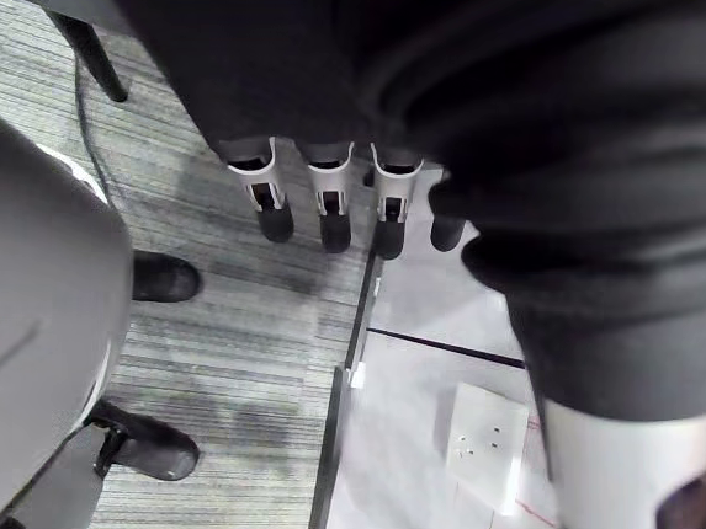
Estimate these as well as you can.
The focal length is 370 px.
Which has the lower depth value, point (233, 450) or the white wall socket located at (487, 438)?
The white wall socket located at (487, 438) is nearer.
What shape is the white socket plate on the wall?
It is rectangular.
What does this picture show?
A close-up from a robot's wrist or gripper shows dark fingers with pale fittings above a grey streaked floor, next to a white wall with a socket plate and a rounded grey object on the left.
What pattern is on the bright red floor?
The floor isn't red; it's grey with a streaked, striped pattern.
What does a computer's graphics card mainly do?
It renders the images that are shown on the screen.
